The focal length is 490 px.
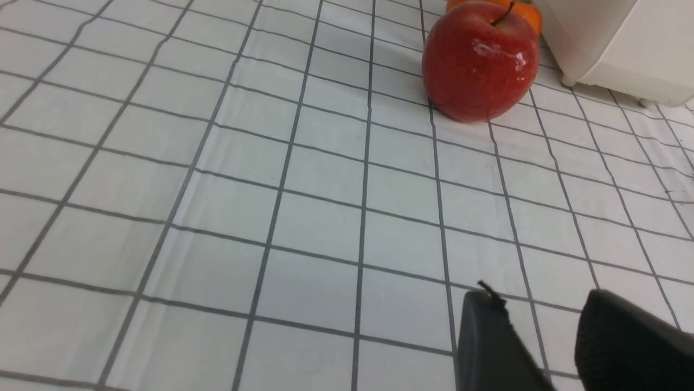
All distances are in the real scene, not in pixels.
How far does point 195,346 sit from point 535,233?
0.673 feet

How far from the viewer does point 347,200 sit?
26.9cm

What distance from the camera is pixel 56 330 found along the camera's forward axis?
18.0 cm

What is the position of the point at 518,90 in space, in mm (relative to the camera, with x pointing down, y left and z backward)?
(-74, -113, -331)

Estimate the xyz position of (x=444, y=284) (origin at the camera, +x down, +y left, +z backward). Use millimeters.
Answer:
(42, -48, -248)

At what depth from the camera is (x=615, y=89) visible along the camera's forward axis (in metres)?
0.431

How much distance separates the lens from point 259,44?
34.8 centimetres

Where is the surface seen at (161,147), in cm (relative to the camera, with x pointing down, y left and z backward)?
(-2.8, 9.8, -25.6)

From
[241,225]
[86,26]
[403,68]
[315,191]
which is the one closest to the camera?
[241,225]

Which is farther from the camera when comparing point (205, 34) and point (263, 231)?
point (205, 34)

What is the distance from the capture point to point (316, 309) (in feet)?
0.712

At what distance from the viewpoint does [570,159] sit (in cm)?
36.5

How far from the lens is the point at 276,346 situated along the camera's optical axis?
0.200 m

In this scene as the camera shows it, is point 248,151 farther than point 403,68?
No

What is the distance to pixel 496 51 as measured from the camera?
12.29 inches

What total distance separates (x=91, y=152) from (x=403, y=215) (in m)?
0.163

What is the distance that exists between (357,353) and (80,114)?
186mm

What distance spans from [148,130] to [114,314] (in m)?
0.109

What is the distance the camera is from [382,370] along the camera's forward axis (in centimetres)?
20.6

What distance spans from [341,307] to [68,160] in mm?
147

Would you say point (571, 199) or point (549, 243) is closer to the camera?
point (549, 243)

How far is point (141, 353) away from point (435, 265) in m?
0.143

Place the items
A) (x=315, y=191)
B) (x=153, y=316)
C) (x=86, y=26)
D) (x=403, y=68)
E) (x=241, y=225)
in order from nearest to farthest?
1. (x=153, y=316)
2. (x=241, y=225)
3. (x=315, y=191)
4. (x=86, y=26)
5. (x=403, y=68)
